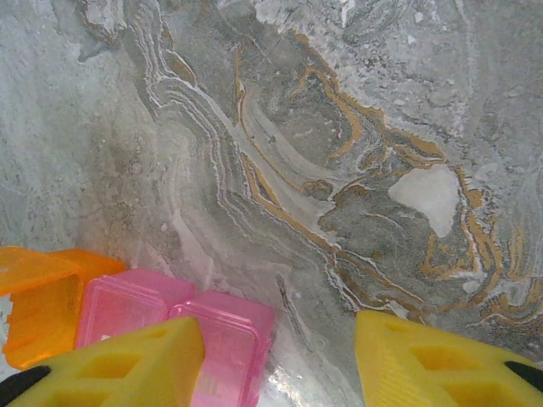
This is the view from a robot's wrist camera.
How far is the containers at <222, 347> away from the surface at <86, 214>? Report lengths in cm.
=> Approx. 7.6 cm
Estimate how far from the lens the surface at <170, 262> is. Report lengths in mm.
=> Approx. 120 mm
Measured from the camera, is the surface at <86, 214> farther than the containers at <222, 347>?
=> Yep
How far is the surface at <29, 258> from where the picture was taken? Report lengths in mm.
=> Approx. 107 mm
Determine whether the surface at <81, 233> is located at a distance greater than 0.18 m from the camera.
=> Nope
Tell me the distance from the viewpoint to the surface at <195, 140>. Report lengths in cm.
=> Approx. 11.7 cm
